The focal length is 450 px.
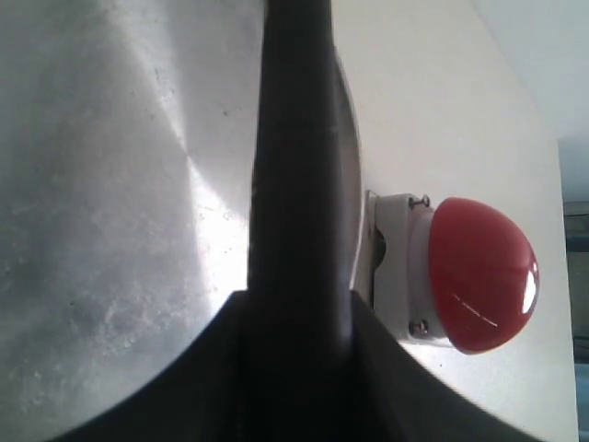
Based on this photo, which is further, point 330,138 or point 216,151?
point 216,151

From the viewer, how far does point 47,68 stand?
0.427 feet

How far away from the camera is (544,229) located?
0.684 m

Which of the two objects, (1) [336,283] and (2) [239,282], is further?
(2) [239,282]

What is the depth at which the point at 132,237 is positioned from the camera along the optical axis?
0.485 feet

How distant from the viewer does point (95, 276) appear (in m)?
0.137

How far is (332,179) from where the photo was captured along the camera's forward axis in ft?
0.326

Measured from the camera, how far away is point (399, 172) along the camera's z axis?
31.7 centimetres

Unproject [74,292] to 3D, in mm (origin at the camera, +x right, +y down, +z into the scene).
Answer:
(-63, 26, 131)

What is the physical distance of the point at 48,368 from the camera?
121 mm

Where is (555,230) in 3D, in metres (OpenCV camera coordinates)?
(0.432, 0.050, 0.753)

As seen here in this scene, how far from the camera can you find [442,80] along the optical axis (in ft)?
1.321

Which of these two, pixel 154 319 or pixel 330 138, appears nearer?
pixel 330 138

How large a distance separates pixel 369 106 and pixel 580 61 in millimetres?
472

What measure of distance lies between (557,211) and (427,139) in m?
0.552

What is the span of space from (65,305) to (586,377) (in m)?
2.221

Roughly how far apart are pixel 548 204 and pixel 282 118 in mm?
750

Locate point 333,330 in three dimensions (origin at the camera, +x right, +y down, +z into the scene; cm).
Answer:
(0.8, 2.5, 8.6)

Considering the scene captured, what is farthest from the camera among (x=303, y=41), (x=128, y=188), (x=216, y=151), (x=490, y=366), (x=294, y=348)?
(x=490, y=366)

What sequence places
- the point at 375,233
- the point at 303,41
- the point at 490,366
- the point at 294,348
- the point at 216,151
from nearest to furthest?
1. the point at 294,348
2. the point at 303,41
3. the point at 216,151
4. the point at 375,233
5. the point at 490,366

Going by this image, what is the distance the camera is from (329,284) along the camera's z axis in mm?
89

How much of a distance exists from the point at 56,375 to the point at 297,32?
11.0cm

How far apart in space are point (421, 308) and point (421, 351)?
0.266 feet
